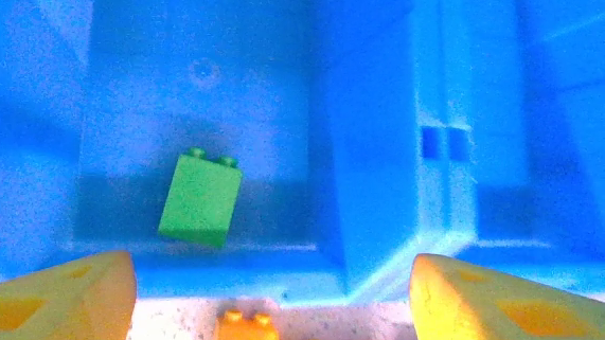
- forward distance from the gripper tips along the gripper's axis to the single green brick: 9 centimeters
- the single green brick lateral side vs the fingertips: left
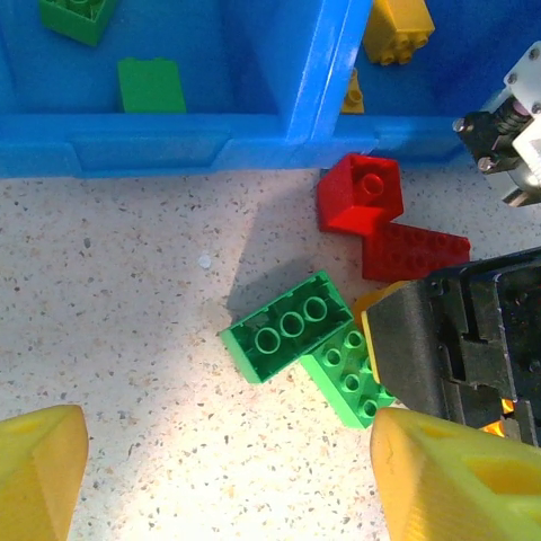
- forward distance from the gripper tips along the gripper's axis to the red bricks near column 369, row 203: 16 centimeters
- the red bricks near column 369, row 203 lateral side vs the fingertips: right
